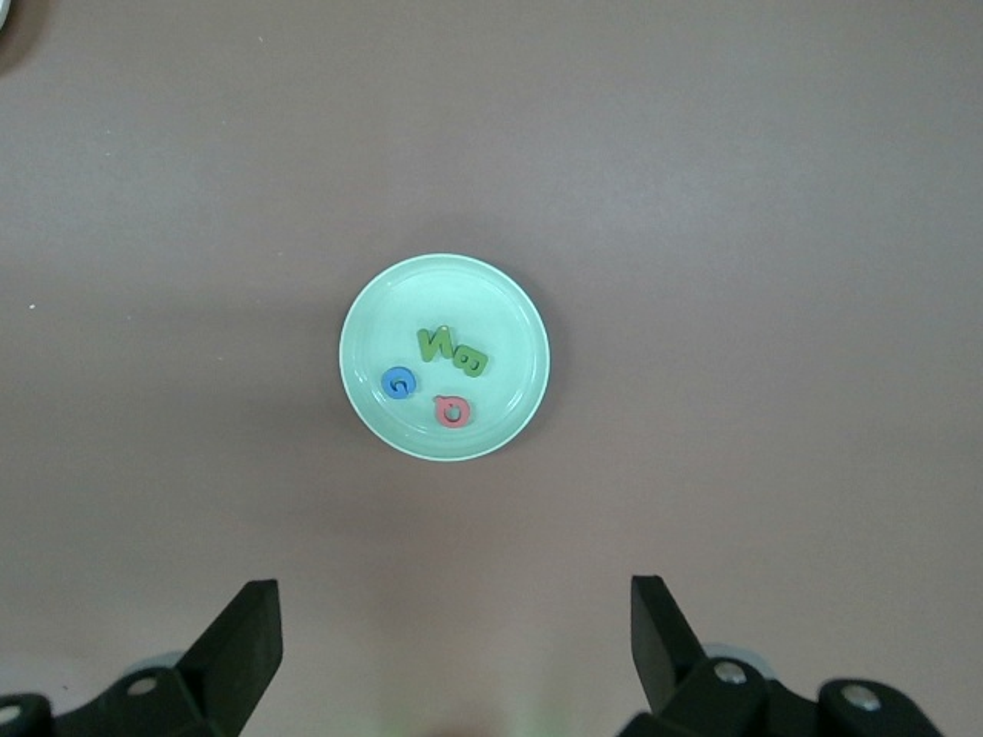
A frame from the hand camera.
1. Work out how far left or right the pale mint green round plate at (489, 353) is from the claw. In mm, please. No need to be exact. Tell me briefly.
Around 9 mm right.
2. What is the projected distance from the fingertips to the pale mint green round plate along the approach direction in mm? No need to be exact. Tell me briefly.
Close to 419 mm.
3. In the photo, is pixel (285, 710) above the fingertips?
No.
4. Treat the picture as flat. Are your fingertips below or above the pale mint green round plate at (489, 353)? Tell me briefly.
In the picture, the fingertips are below the pale mint green round plate at (489, 353).
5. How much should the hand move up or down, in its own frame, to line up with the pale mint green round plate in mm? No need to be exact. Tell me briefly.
Just 28 mm up.
